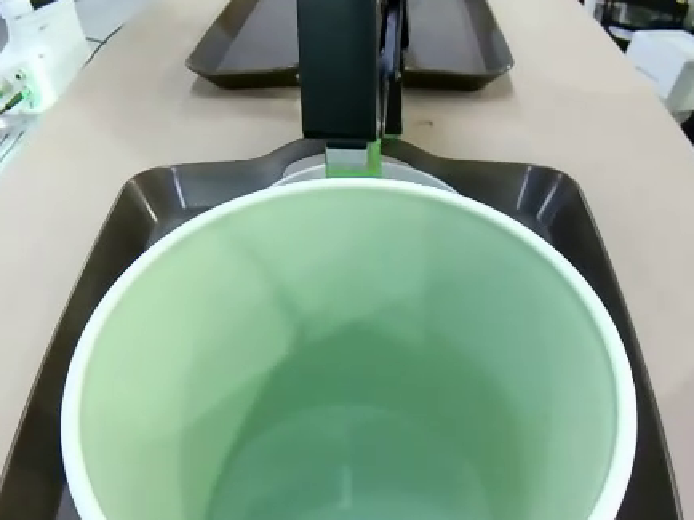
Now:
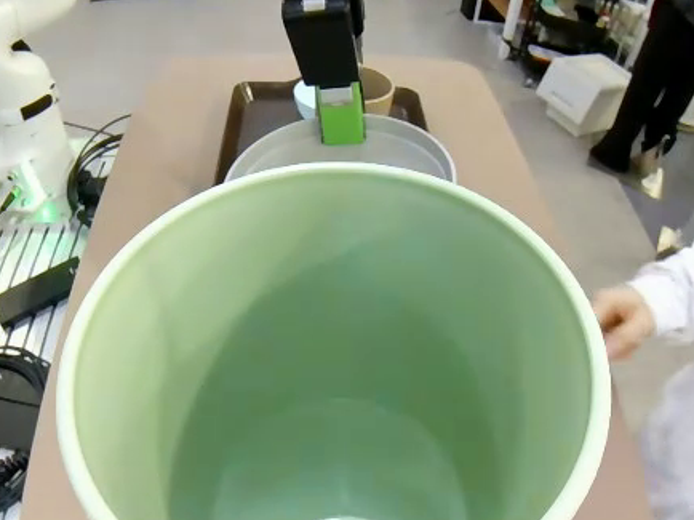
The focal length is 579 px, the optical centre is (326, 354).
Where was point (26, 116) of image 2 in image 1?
[35, 5]
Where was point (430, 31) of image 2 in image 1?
hidden
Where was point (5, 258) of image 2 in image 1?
[4, 157]
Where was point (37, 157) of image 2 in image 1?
[47, 53]
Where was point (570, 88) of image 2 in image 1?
[654, 63]
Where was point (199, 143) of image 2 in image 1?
[214, 10]
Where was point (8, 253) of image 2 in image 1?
[8, 153]
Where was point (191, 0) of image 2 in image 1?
out of view
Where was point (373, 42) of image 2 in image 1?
hidden
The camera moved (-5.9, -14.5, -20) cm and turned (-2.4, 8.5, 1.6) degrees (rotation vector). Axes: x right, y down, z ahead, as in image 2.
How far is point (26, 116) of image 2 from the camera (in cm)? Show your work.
Match in image 1: (35, 5)
Lens distortion: too large to triangulate
Depth by eye ≈ 76.1 cm
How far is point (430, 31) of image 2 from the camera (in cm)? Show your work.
Match in image 1: hidden, so can't triangulate
Depth by eye ≈ 297.0 cm
